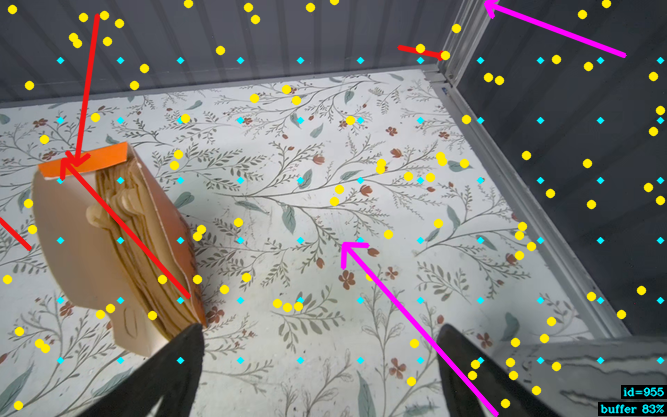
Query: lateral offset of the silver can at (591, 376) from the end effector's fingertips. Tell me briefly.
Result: Close to 14.2 centimetres to the right.
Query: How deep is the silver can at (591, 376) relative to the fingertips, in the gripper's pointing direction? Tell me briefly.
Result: About 0.8 centimetres.
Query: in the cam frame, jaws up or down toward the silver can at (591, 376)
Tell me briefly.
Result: Direction: down.
